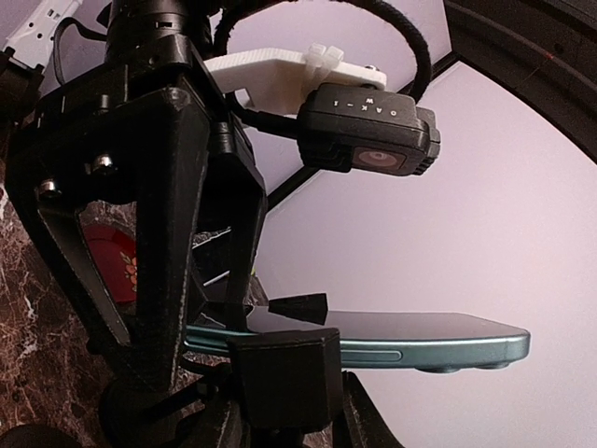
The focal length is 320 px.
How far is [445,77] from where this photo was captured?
0.864m

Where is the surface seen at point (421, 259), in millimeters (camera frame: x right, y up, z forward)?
(319, -85, 730)

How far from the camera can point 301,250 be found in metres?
0.897

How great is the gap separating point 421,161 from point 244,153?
7.1 cm

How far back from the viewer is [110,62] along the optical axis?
3.11 inches

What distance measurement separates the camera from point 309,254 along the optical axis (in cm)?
88.0

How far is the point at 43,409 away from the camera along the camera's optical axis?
0.201m

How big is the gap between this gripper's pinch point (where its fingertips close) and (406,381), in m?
0.679

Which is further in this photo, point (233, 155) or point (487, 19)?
point (487, 19)

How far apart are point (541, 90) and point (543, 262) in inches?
104.74

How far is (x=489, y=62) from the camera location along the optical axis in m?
2.468

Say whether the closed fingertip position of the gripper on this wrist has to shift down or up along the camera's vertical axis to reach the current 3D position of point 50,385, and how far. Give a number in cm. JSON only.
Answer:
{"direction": "down", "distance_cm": 10.7}

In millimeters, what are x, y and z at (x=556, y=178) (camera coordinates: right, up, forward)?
(679, 117, 611)

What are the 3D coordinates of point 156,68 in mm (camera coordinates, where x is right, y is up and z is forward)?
(-37, 44, 77)

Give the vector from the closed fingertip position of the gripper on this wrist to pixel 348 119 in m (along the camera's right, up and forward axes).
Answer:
(0.019, 0.087, 0.008)

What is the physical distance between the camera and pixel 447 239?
71.5 centimetres

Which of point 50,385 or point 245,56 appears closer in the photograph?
point 245,56

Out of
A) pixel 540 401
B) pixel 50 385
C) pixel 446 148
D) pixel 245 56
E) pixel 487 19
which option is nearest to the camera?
pixel 245 56

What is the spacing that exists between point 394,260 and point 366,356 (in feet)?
2.392

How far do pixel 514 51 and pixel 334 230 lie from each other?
10.205 feet

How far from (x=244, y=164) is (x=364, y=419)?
0.101m

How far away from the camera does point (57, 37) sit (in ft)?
0.860

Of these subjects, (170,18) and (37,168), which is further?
(170,18)

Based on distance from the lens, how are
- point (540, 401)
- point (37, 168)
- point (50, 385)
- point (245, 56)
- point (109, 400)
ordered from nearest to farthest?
point (37, 168) < point (245, 56) < point (50, 385) < point (109, 400) < point (540, 401)

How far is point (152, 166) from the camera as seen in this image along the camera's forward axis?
68 mm

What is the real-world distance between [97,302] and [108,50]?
0.359ft

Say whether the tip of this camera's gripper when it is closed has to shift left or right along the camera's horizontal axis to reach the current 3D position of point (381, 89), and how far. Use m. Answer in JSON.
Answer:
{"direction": "right", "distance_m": 0.033}
